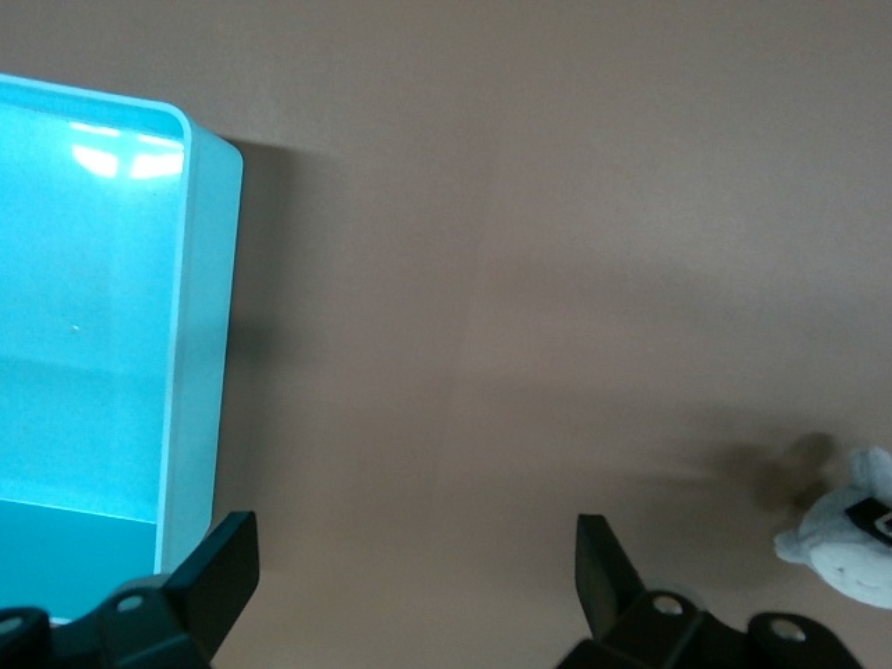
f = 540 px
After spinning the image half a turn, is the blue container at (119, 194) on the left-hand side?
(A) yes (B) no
B
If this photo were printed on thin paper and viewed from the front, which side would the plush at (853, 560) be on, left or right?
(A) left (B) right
B
